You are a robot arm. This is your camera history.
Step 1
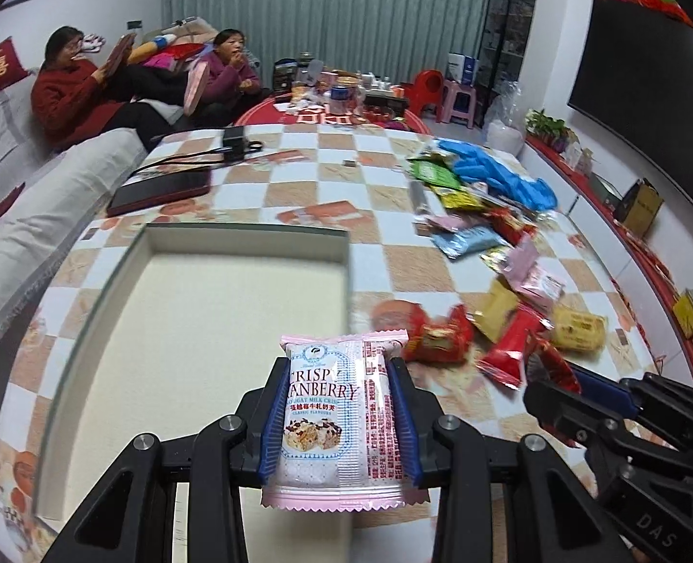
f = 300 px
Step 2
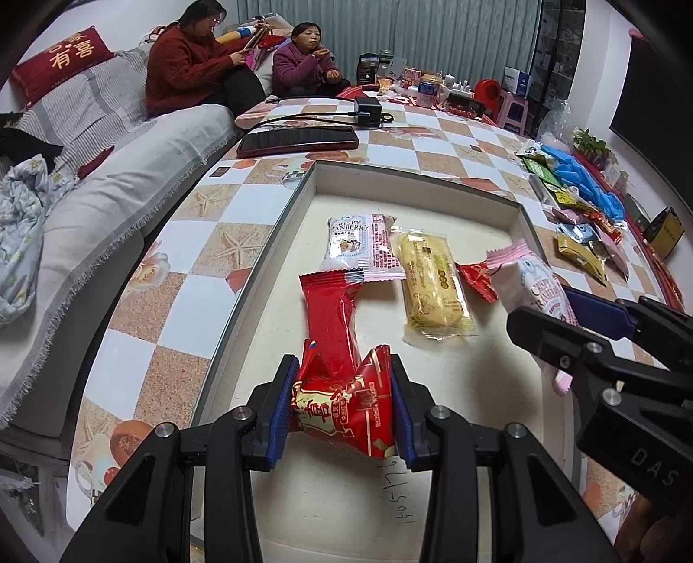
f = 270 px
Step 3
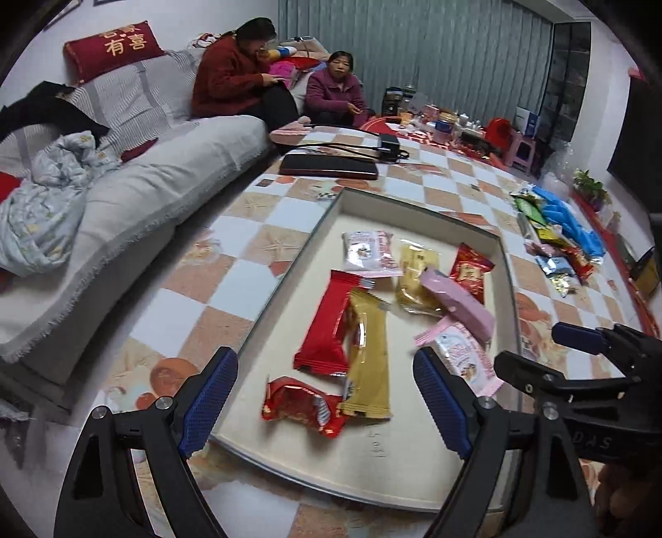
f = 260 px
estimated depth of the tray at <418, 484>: 12.3 centimetres.
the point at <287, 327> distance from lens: 20.3 centimetres.
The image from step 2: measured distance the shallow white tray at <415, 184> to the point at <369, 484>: 23.3 centimetres.
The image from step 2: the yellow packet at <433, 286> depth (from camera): 16.3 centimetres.
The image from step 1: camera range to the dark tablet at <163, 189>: 33.1 centimetres.
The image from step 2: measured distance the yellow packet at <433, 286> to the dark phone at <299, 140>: 26.3 centimetres.
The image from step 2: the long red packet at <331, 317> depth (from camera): 14.2 centimetres.
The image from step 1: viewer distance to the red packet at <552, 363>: 11.0 centimetres.
